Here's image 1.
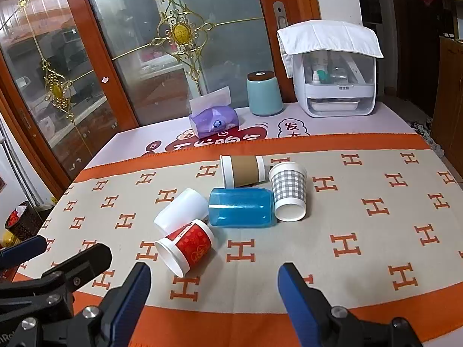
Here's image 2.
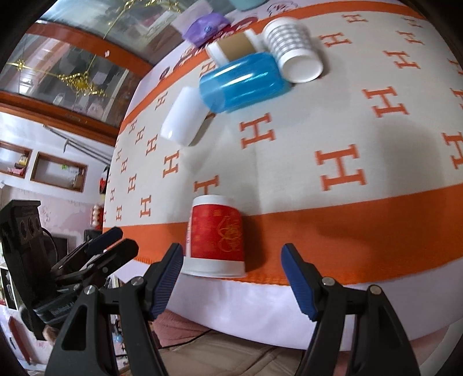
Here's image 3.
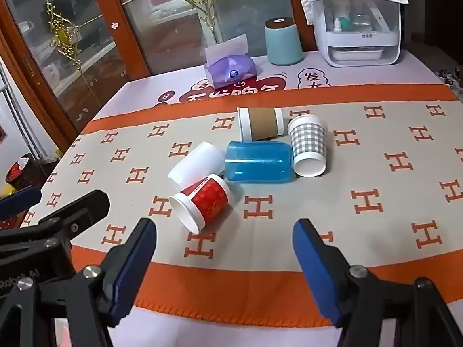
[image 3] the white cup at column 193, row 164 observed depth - 413 millimetres
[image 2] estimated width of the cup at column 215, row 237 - 55 millimetres
